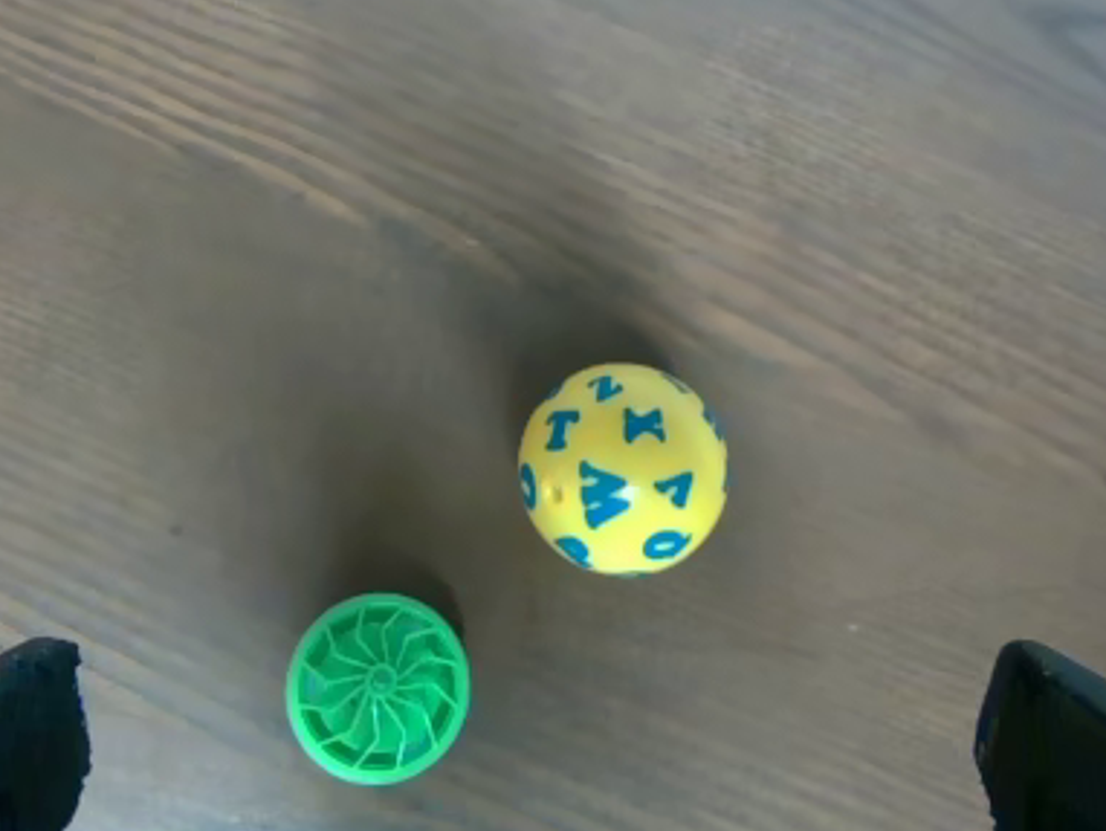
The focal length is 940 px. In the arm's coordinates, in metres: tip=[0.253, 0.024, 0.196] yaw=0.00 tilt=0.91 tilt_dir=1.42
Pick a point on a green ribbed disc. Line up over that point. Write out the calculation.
Green ribbed disc: pixel (380, 658)
Where the gripper would land: (388, 759)
Offset right in the picture ~ -0.004 m
Offset up in the picture ~ 0.026 m
Picture right, in the arm's axes = (cos(yaw), sin(yaw)) = (cos(0.00), sin(0.00)) = (1.000, 0.000)
Picture up, in the arm's axes = (-sin(yaw), cos(yaw)) = (0.000, 1.000)
Move = offset right * picture right + offset up * picture up = -0.004 * (1.000, 0.000) + 0.026 * (0.000, 1.000) = (-0.004, 0.026) m
Goal = tip + move = (0.253, 0.024) + (-0.004, 0.026) = (0.249, 0.050) m
Length of the move = sqrt((-0.004)**2 + 0.026**2) = 0.026 m
Lined up before the move (within 0.02 m)? 0.026 >= 0.02, so no
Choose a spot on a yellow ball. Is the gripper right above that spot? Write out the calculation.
Yellow ball: pixel (623, 464)
Where the gripper would land: (388, 759)
Offset right in the picture ~ 0.057 m
Offset up in the picture ~ 0.076 m
Picture right, in the arm's axes = (cos(yaw), sin(yaw)) = (cos(0.00), sin(0.00)) = (1.000, 0.000)
Picture up, in the arm's axes = (-sin(yaw), cos(yaw)) = (0.000, 1.000)
Move = offset right * picture right + offset up * picture up = 0.057 * (1.000, 0.000) + 0.076 * (0.000, 1.000) = (0.057, 0.076) m
Goal = tip + move = (0.253, 0.024) + (0.057, 0.076) = (0.310, 0.100) m
Length of the move = sqrt(0.057**2 + 0.076**2) = 0.095 m
Lined up (within 0.02 m)? 0.095 >= 0.02, so no
